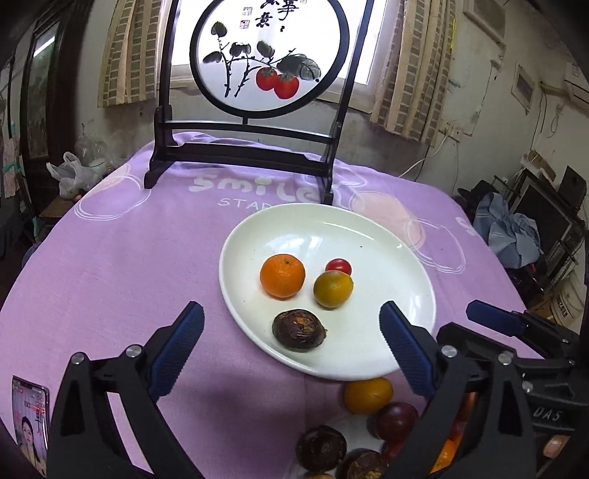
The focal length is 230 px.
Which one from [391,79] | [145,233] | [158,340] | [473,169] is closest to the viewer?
[158,340]

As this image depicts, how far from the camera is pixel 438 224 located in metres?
0.425

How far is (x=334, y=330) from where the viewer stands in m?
0.216

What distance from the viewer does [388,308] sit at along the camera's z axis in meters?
0.101

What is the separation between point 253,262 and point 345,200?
24.8cm

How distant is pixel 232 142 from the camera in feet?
1.679

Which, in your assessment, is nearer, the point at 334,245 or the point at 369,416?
the point at 369,416

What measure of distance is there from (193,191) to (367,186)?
0.368m

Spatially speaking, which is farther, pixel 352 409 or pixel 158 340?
pixel 352 409

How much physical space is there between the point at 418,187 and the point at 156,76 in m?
1.141

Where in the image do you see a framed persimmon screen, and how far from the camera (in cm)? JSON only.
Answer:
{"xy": [271, 59], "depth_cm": 28.6}

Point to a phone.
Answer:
(30,415)

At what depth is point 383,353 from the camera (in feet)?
0.642

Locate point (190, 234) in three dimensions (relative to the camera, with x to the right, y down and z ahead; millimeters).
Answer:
(-135, -10, 282)

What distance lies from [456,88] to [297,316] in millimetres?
1330

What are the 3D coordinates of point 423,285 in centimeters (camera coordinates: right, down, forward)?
(17.2, 5.6, 25.5)

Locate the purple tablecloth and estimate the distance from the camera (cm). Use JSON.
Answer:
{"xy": [122, 258], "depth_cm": 22.6}

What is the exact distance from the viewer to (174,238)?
27.3 centimetres

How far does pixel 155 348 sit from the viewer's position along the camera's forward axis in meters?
0.069

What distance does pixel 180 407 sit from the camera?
0.436 ft
